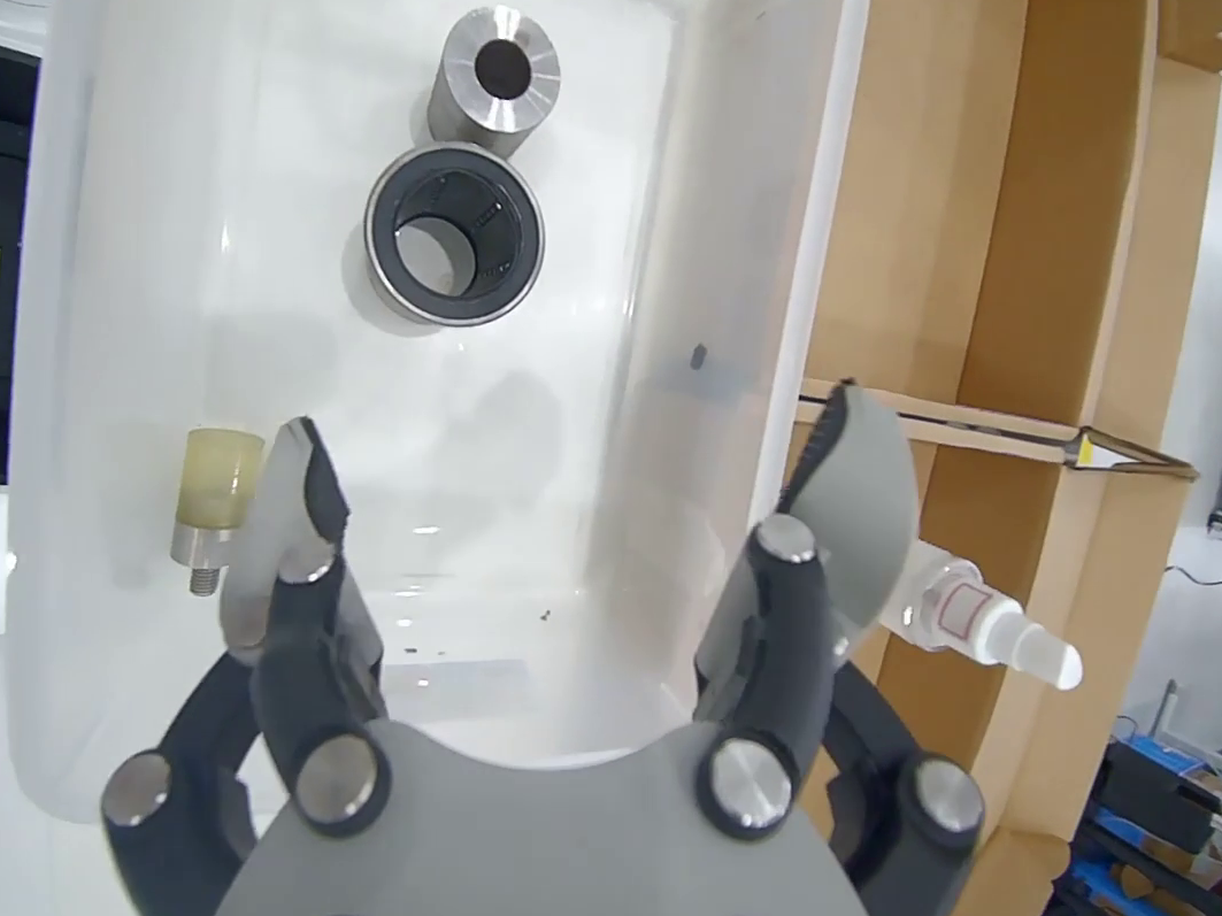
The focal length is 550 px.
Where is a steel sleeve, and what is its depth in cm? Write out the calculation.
Pixel: (493, 76)
Opposite edges: (439, 65), (558, 95)
Size in the image = sqrt((558 - 439)**2 + (95 - 65)**2) = 123 px
Physical size ~ 3.8 cm
Depth = focal length * physical size / size in the image = 550 * 3.8 / 123 = 17.0 cm
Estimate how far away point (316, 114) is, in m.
0.201
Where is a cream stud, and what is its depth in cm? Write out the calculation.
Pixel: (217, 497)
Opposite edges: (201, 596), (228, 429)
Size in the image = sqrt((228 - 201)**2 + (596 - 429)**2) = 169 px
Physical size ~ 6.3 cm
Depth = focal length * physical size / size in the image = 550 * 6.3 / 169 = 20.5 cm
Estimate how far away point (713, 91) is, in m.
0.215
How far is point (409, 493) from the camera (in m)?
0.233
